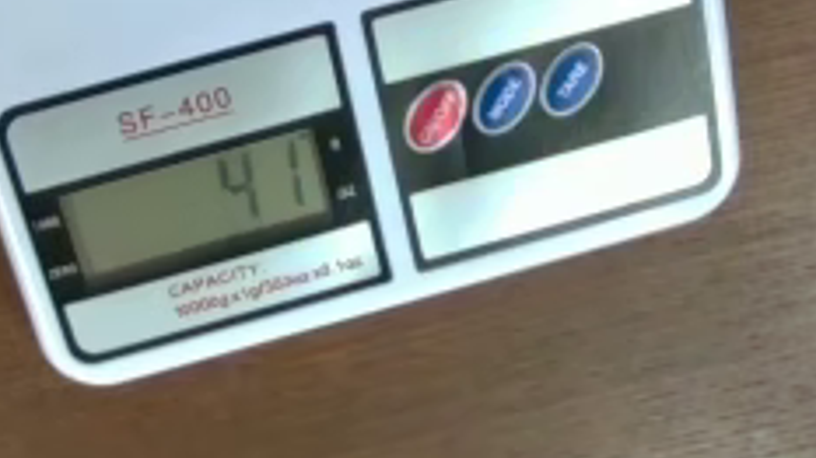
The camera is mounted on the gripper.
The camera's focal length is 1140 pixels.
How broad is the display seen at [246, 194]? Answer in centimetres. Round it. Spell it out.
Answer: two centimetres
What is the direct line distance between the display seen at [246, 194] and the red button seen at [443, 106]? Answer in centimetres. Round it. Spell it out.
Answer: four centimetres
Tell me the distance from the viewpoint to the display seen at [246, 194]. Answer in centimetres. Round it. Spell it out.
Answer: twenty-three centimetres
